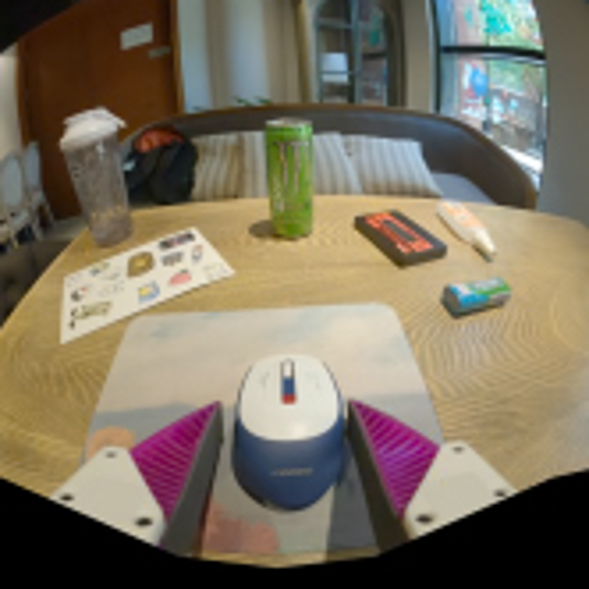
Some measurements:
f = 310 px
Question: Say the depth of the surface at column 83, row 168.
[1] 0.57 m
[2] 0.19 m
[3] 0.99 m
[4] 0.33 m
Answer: 4

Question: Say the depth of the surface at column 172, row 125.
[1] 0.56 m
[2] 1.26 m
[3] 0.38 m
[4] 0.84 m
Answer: 2

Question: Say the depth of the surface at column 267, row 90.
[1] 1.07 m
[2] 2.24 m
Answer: 2

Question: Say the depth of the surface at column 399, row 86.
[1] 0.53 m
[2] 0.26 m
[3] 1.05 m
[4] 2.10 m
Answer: 4

